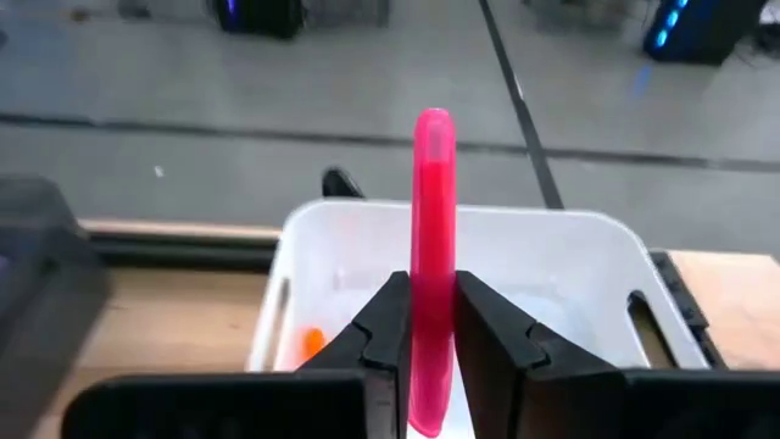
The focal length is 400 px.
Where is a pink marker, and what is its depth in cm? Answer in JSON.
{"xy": [433, 220], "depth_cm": 10.1}
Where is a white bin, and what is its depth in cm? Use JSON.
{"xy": [585, 274], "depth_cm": 25.6}
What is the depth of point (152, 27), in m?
2.583
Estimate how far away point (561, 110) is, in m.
2.292
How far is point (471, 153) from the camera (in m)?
1.941
